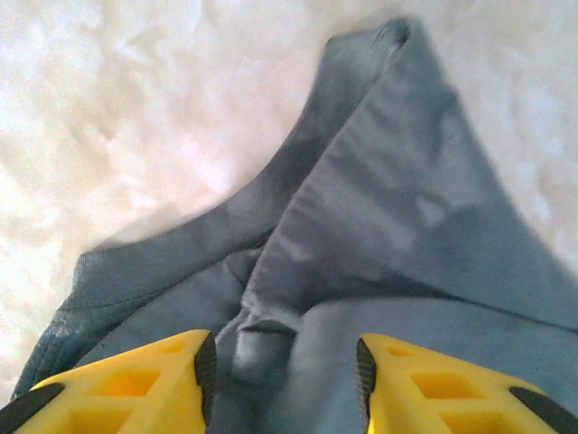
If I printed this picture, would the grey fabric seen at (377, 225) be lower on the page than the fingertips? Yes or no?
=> No
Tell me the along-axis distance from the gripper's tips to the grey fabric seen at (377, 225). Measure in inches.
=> 3.4
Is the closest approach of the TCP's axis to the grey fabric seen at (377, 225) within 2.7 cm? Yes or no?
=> No
